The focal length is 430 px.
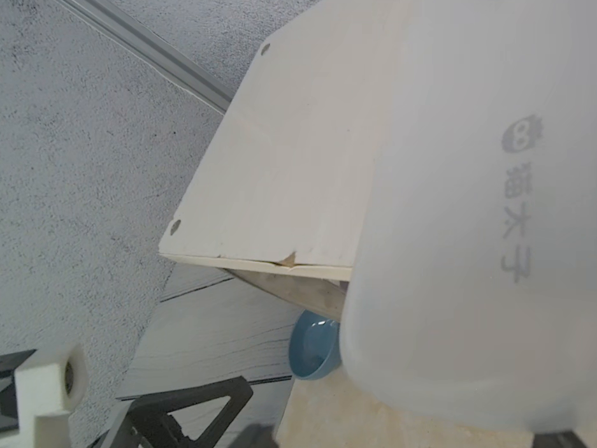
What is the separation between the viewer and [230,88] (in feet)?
2.375

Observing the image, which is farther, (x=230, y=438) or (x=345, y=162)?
(x=230, y=438)

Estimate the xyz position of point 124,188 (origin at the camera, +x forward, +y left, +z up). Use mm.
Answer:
(696, 237, 52)

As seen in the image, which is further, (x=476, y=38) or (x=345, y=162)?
(x=345, y=162)

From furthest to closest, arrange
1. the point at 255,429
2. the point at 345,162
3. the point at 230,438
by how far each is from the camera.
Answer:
the point at 230,438
the point at 345,162
the point at 255,429

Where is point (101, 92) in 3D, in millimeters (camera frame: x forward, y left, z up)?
(671, 263, 175)

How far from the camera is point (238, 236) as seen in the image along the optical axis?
24.9 cm

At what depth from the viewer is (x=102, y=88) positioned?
2.205ft

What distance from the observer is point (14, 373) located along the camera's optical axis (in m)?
0.269

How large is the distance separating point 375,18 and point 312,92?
54 millimetres

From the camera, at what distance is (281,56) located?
0.329 metres

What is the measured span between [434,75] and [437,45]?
0.015 m

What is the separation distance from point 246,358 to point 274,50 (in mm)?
538

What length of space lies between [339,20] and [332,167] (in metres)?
0.126

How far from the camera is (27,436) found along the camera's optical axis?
266 mm

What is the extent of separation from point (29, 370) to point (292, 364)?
0.456m

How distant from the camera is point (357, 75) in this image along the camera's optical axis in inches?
8.48

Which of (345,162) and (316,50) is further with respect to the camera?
(316,50)

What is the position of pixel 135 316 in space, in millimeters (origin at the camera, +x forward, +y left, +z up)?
(710, 220, -119)

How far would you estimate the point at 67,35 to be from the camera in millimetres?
648

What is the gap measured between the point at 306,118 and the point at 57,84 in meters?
0.524

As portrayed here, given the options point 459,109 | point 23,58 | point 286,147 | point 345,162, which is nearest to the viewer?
point 459,109

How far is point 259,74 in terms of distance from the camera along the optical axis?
0.352 metres
